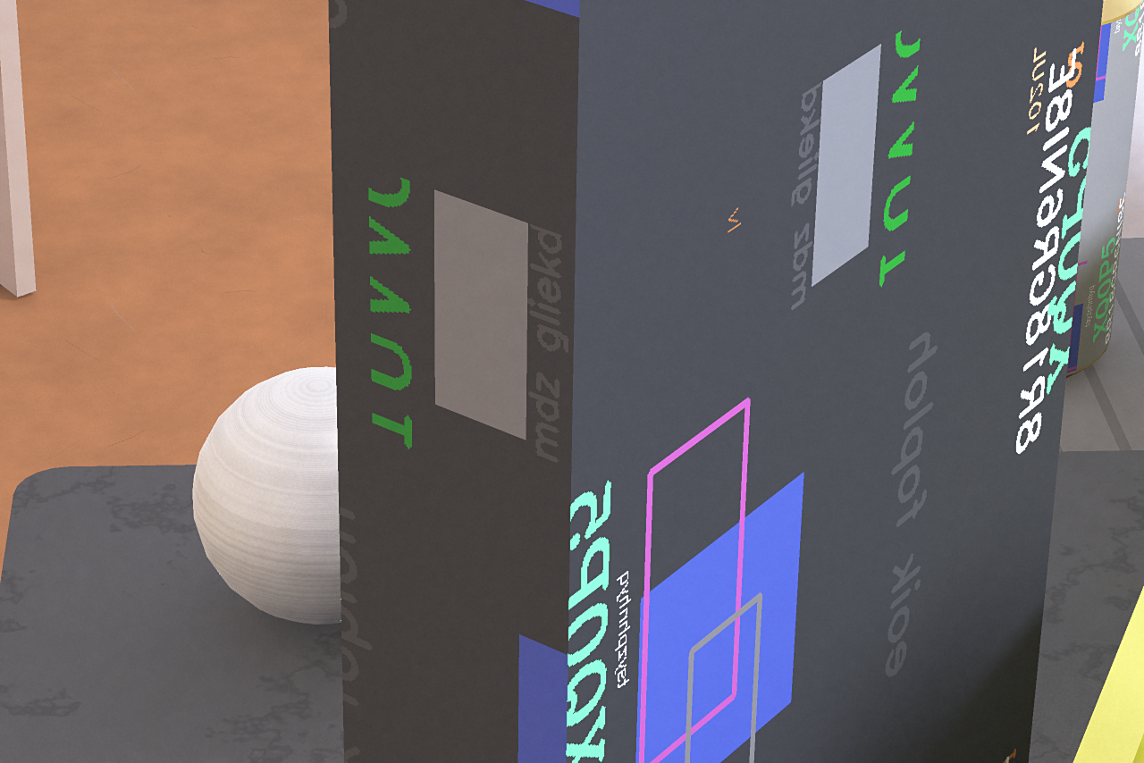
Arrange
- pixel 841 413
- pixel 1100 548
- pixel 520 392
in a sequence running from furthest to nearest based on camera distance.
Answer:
1. pixel 1100 548
2. pixel 841 413
3. pixel 520 392

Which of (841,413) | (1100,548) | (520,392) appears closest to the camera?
(520,392)

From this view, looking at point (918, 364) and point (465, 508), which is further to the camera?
point (918, 364)

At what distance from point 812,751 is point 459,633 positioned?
11.7cm

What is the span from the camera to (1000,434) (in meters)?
0.800

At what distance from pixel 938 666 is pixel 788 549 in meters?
0.095

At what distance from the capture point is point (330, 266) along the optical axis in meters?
2.385

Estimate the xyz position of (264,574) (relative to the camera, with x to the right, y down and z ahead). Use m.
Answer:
(-0.078, 0.049, 0.917)

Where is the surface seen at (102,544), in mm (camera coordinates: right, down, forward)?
(-127, 44, 980)

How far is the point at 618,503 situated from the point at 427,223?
65 millimetres

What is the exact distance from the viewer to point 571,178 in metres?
0.620

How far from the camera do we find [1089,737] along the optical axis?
0.784m

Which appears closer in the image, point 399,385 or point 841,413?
point 399,385

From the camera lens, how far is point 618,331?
0.647 meters

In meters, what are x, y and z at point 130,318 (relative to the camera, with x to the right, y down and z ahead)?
(-0.283, -0.040, 2.322)

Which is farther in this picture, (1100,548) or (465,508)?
(1100,548)

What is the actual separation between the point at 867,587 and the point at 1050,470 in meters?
0.081

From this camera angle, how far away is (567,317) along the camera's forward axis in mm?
634

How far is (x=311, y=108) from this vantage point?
2586mm

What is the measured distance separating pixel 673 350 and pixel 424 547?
0.061m

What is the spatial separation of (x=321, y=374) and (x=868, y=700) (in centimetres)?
20.5

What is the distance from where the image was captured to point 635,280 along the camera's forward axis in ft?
2.121

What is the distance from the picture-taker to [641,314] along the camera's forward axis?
0.652 metres
